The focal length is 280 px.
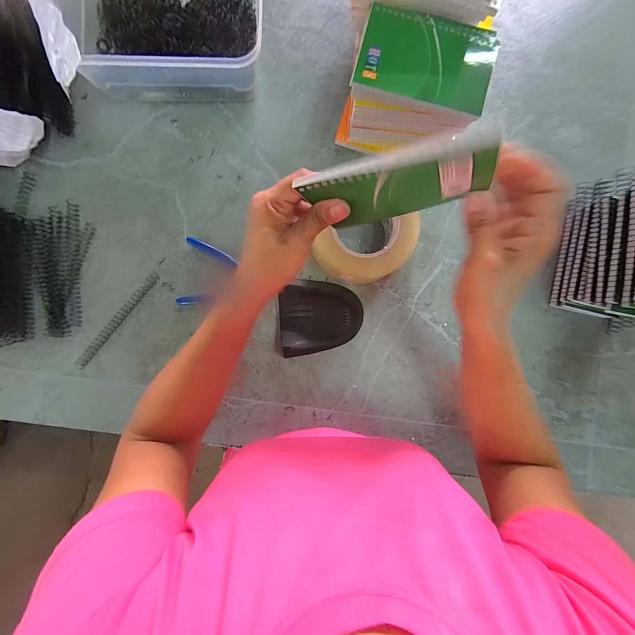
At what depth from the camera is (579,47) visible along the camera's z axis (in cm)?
40.7

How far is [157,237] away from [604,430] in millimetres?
668

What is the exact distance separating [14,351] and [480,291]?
0.546m

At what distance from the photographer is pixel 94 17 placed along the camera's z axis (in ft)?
1.177

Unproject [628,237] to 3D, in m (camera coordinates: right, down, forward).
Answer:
(0.346, -0.089, 0.312)

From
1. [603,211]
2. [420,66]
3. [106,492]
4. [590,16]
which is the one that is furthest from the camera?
[590,16]

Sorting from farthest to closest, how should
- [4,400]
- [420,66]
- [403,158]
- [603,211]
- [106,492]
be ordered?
1. [4,400]
2. [603,211]
3. [420,66]
4. [106,492]
5. [403,158]

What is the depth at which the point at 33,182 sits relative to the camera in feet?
1.222

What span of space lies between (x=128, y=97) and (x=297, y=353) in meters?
0.401

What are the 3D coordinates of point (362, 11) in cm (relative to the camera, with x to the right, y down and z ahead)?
(4.6, -31.3, 28.6)

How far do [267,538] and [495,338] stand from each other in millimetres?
232

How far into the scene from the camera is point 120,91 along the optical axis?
0.361m

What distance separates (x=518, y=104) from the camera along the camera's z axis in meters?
0.391

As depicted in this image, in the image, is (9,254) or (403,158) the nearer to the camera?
(403,158)

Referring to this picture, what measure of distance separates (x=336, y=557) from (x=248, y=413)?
0.227 m

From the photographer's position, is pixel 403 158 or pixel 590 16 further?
pixel 590 16

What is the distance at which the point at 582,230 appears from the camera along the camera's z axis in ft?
1.196

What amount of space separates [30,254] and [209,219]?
230mm

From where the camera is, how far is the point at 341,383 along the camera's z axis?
0.379 metres

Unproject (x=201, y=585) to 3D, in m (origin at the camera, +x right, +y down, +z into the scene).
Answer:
(-0.065, 0.151, 0.157)

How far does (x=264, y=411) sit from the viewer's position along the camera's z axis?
14.82 inches

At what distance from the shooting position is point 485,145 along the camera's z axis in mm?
157

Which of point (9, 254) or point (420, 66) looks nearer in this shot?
point (420, 66)
